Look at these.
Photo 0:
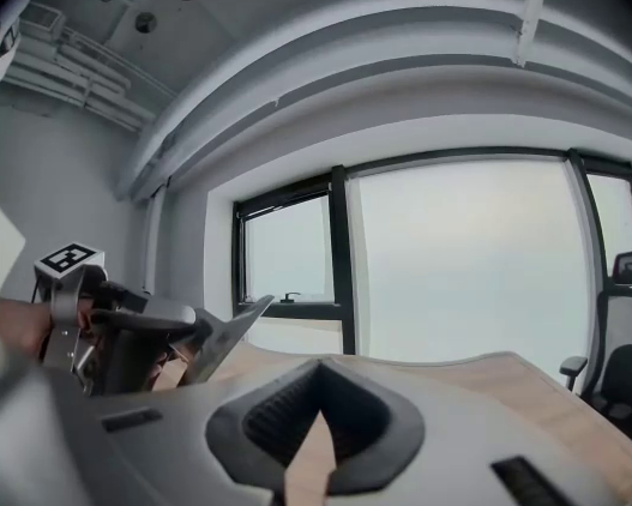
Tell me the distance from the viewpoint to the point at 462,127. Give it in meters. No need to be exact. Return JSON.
{"answer_m": 0.67}
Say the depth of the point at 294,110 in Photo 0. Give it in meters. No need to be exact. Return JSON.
{"answer_m": 0.89}
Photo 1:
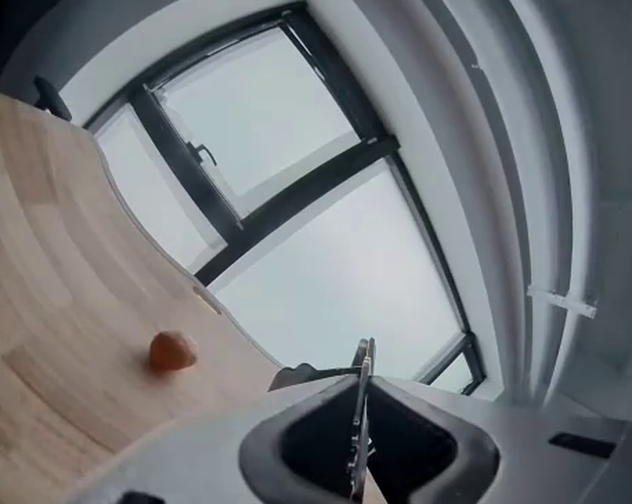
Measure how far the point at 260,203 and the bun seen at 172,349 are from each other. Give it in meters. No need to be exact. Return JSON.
{"answer_m": 0.77}
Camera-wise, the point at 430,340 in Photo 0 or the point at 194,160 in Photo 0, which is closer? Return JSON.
{"answer": "point at 430,340 in Photo 0"}
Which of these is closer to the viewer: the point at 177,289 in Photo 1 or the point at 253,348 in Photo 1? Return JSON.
{"answer": "point at 177,289 in Photo 1"}
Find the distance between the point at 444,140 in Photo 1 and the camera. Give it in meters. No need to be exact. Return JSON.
{"answer_m": 0.74}
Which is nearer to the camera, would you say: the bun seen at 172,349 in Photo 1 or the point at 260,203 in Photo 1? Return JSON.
{"answer": "bun seen at 172,349 in Photo 1"}
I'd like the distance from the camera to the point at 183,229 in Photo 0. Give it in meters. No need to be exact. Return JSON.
{"answer_m": 1.34}
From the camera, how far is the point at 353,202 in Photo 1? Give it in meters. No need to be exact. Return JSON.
{"answer_m": 1.07}
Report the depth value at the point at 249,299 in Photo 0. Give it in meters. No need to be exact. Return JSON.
{"answer_m": 1.34}
